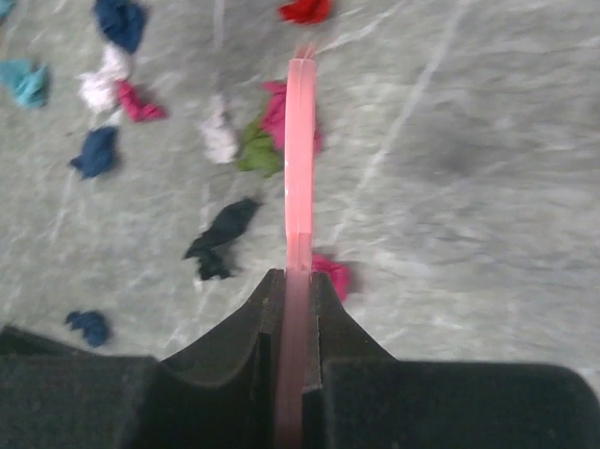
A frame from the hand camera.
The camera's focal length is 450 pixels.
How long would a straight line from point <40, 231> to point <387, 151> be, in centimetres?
about 40.6 cm

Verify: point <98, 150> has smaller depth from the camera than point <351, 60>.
no

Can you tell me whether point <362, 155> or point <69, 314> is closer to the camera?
point <362, 155>

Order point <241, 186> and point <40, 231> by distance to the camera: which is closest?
point <241, 186>

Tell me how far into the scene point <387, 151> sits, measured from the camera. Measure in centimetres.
about 36.6 cm

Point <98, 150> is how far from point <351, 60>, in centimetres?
about 26.4 cm

